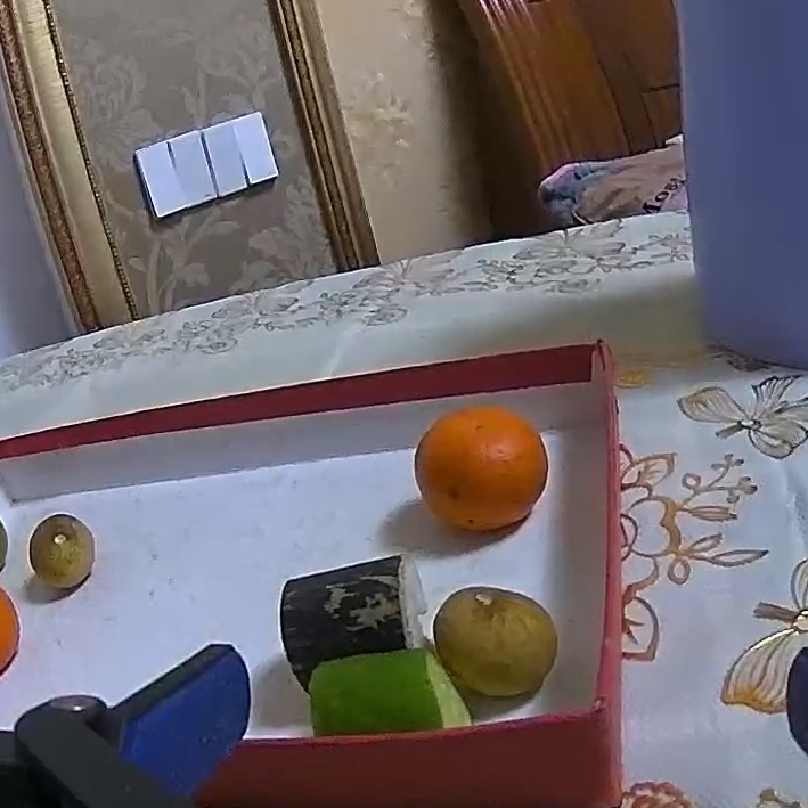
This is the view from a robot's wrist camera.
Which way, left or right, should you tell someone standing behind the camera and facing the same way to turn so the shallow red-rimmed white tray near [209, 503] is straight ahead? Left.
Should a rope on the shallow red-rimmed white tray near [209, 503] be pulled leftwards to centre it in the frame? No.
